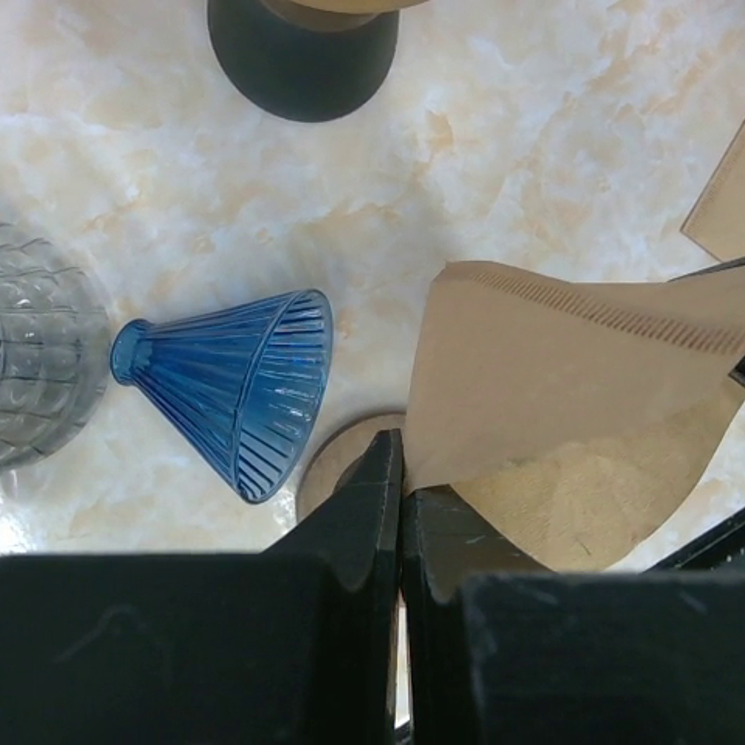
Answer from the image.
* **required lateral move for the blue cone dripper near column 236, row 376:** Left
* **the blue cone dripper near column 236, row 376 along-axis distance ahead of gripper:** 6.6 centimetres
